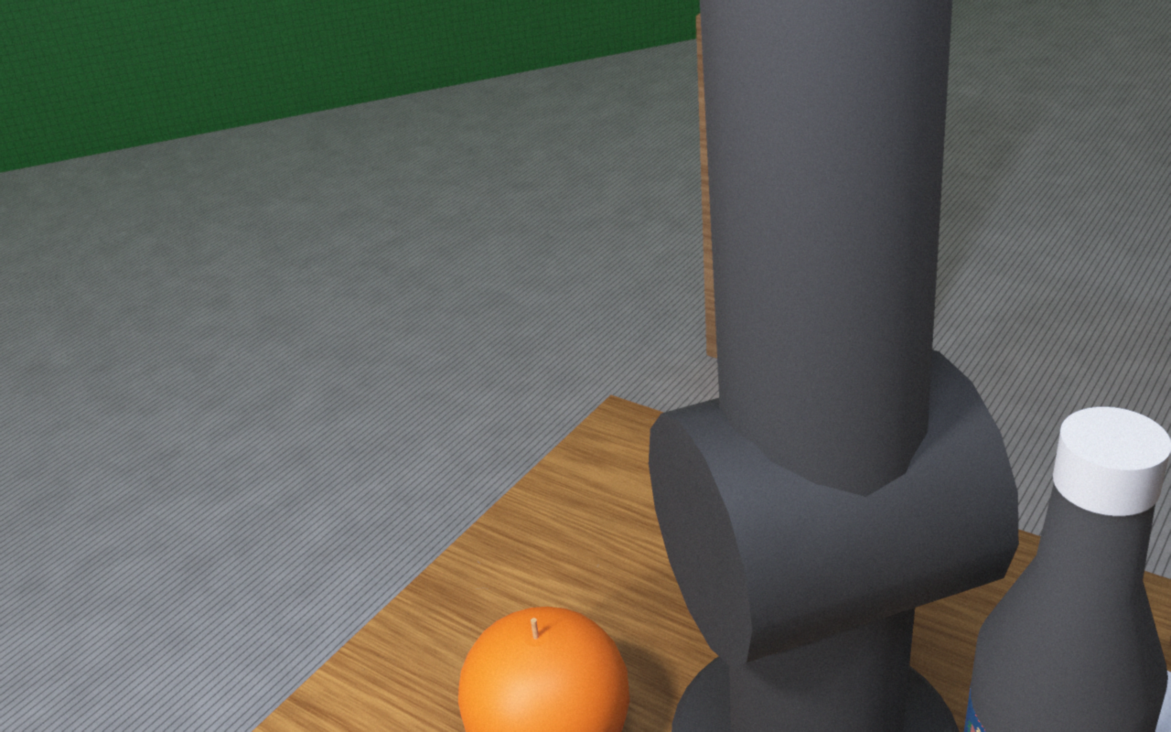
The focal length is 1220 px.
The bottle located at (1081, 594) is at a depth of 374mm.
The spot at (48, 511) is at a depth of 1810mm.
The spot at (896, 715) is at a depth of 479mm.
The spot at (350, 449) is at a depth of 1874mm.
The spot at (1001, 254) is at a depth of 2197mm.
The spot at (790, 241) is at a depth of 357mm.
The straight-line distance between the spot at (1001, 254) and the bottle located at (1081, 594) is 1937mm.
